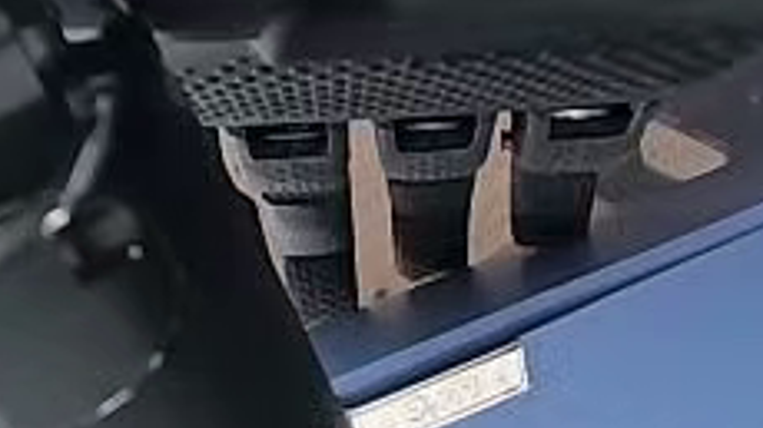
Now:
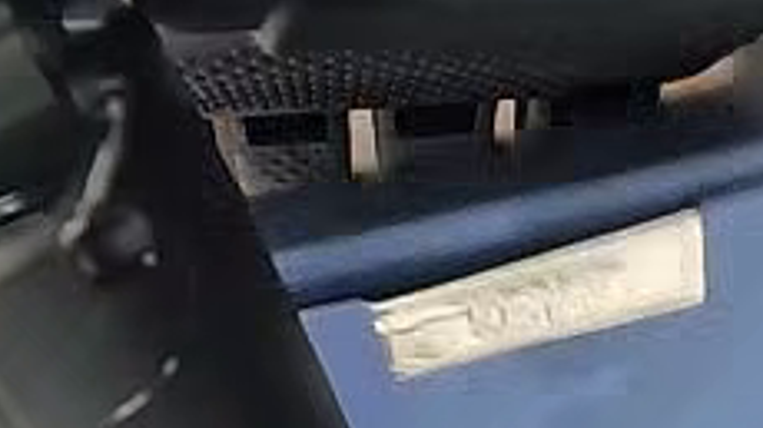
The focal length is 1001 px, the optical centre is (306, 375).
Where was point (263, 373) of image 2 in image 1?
on the gripper
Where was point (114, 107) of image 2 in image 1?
on the gripper
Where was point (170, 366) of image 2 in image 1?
on the gripper
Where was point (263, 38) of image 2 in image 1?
on the gripper
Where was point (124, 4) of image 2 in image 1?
on the gripper
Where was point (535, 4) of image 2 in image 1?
on the gripper
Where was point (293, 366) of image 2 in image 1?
on the gripper
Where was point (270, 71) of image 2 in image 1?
on the gripper
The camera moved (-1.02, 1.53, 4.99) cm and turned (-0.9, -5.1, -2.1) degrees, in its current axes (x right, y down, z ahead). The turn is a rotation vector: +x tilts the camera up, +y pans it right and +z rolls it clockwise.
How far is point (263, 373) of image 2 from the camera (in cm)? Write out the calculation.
Same point in image 1: it moves with the camera, so can't triangulate
Depth by eye ≈ 6.7 cm
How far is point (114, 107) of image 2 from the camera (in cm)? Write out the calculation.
Same point in image 1: it moves with the camera, so can't triangulate
Depth by eye ≈ 5.7 cm
